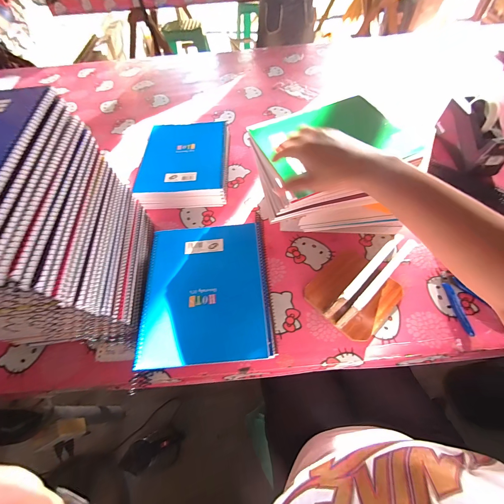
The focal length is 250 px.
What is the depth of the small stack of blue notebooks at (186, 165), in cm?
61.8
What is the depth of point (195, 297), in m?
0.42
